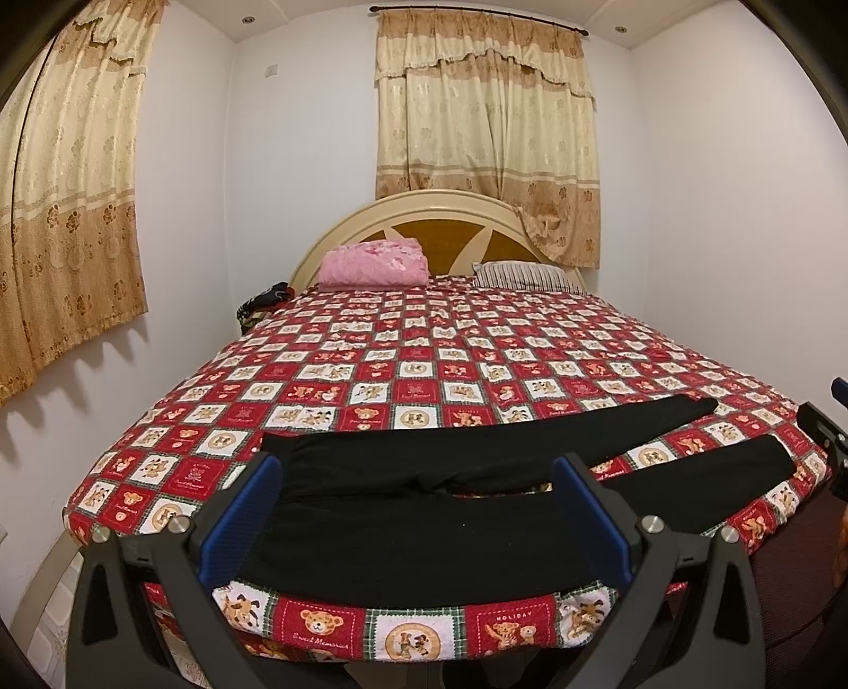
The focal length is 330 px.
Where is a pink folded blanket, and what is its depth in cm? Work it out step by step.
Position in the image: (373, 264)
Opposite edges: (319, 268), (426, 259)
Span in the image = √((426 − 319)² + (268 − 259)²) = 107 px
Actual span ≈ 52.4 cm
Depth = focal length × actual span ÷ span in the image = 330 × 52.4 ÷ 107 = 161.6 cm
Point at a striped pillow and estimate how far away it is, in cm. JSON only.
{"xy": [522, 276], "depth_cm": 152.3}
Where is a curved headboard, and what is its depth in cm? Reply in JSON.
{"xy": [424, 211], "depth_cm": 170.8}
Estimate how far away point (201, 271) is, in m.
1.557
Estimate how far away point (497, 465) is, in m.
0.392
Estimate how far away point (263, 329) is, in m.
1.028
